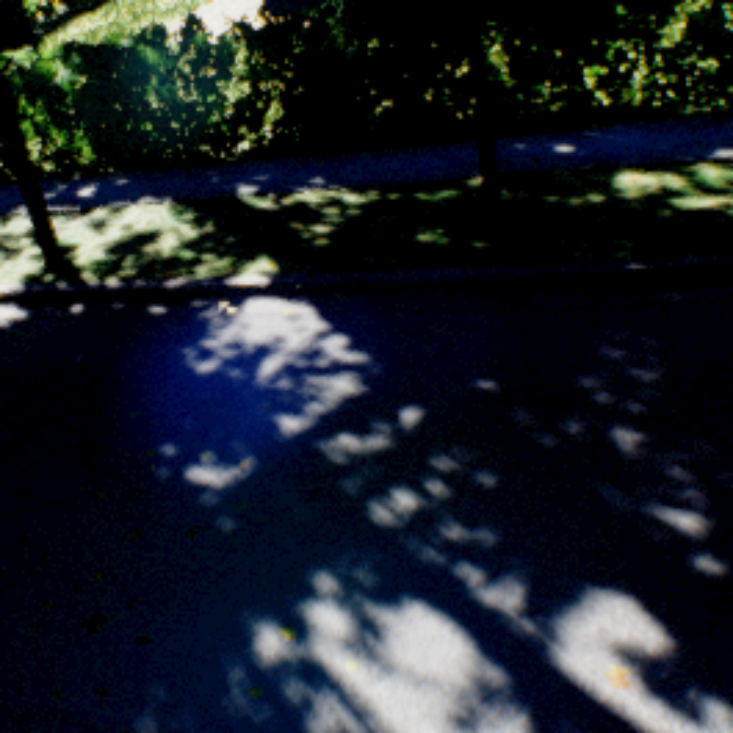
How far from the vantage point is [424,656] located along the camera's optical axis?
488 centimetres

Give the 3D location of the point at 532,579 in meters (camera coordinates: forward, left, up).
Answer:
(5.22, -0.82, -1.08)

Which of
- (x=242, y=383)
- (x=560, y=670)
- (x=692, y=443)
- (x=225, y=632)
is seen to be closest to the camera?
(x=560, y=670)

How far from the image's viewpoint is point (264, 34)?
10.2 metres

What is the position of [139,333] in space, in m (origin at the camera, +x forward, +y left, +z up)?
(8.03, 2.11, 0.31)

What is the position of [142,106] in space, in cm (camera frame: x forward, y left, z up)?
(1082, 289, 336)

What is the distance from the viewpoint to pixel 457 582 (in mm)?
5252

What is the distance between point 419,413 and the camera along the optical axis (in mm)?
6518

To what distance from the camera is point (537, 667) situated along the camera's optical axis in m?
4.78

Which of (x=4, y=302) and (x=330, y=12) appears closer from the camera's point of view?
(x=4, y=302)

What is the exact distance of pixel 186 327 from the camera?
26.2 feet

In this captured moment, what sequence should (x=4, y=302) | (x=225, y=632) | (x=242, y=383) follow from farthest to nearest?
(x=4, y=302)
(x=242, y=383)
(x=225, y=632)

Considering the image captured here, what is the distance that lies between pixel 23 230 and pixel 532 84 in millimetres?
6494

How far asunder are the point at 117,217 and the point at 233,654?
21.5 feet

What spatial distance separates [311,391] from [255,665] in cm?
241

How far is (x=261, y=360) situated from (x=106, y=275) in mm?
2548

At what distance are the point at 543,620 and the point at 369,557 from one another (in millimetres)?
995

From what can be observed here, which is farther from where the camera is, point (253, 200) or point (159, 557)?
point (253, 200)

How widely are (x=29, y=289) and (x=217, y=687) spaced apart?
5480 mm

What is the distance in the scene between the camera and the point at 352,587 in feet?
17.3

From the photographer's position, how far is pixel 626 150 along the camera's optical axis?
31.1 feet

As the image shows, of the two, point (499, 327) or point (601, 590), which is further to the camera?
point (499, 327)

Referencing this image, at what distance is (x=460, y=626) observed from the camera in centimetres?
501
